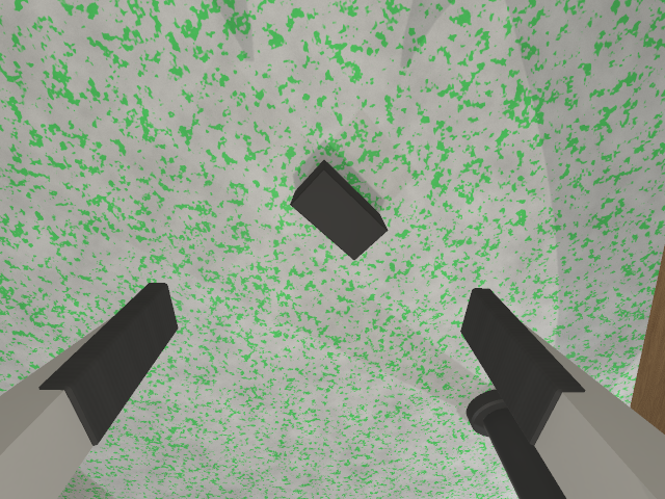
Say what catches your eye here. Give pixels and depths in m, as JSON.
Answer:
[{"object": "block", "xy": [338, 211], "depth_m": 0.259}]

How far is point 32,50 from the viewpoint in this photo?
0.804 feet

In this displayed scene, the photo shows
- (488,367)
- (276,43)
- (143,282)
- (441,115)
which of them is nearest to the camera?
(488,367)

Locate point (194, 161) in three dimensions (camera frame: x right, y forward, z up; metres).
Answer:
(-0.137, 0.287, 0.087)

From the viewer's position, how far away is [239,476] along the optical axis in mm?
528

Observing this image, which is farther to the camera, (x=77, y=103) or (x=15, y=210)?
(x=15, y=210)

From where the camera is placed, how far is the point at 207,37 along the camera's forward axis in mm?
244

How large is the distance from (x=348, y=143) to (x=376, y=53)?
7.7 cm

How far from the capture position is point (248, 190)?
300 mm

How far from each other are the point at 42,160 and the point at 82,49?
0.117m

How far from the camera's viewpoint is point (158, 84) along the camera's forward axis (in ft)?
0.846

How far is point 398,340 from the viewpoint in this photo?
15.47 inches

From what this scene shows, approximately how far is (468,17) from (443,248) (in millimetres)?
215

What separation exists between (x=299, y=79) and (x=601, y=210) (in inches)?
13.66

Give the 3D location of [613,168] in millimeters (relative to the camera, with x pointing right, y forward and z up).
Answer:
(290, 297, 83)

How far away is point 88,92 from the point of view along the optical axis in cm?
25.9

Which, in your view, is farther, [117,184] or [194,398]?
[194,398]

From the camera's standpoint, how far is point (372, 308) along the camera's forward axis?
369 mm
